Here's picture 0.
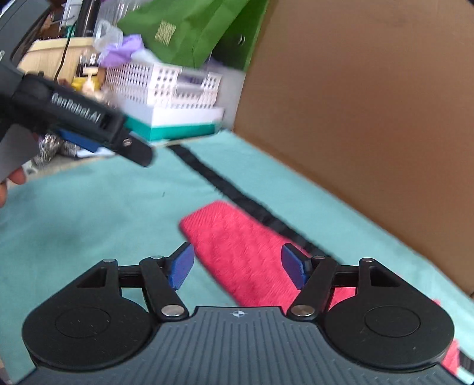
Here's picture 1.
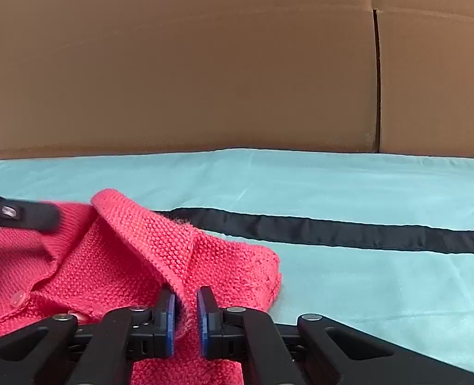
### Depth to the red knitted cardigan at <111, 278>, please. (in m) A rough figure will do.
0.15 m

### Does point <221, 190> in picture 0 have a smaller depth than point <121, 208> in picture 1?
no

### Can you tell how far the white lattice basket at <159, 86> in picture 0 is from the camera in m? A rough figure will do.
0.39 m

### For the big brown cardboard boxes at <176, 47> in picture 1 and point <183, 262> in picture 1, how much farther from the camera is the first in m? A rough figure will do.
0.25 m

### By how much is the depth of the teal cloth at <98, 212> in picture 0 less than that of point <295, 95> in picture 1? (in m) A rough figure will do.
0.20 m

